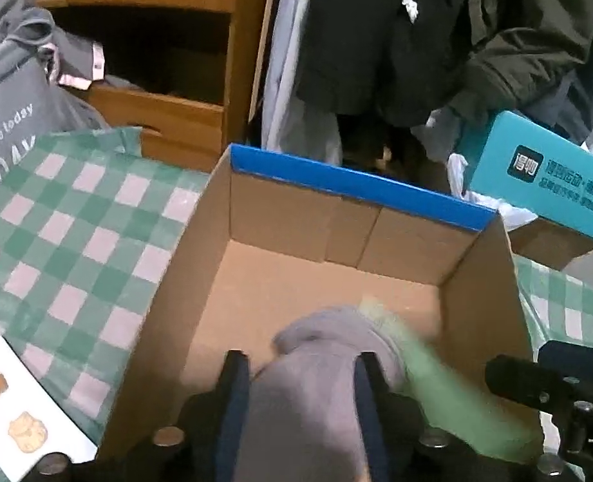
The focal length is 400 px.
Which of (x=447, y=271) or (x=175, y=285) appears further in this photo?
(x=447, y=271)

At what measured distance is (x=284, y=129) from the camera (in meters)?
0.73

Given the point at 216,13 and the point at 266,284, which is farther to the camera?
the point at 216,13

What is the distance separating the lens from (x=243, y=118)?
823 mm

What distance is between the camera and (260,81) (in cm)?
75.9

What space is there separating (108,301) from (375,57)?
47.8 centimetres

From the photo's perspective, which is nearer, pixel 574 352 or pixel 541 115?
pixel 574 352

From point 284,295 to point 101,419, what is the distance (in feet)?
0.62

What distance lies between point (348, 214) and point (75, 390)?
26.7 centimetres

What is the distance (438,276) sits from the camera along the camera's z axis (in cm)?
35.9

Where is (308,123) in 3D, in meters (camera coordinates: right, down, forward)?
(0.023, -0.234, 0.761)

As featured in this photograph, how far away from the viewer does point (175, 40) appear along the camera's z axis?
38.53 inches

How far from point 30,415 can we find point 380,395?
0.922ft

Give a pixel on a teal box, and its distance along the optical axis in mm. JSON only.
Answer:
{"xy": [555, 185], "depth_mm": 527}

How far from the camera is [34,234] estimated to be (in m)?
0.34

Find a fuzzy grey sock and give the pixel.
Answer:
(293, 432)

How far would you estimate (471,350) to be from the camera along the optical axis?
11.05 inches

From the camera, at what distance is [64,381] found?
0.872 ft

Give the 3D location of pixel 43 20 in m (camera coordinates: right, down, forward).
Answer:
(-0.316, -0.280, 0.363)
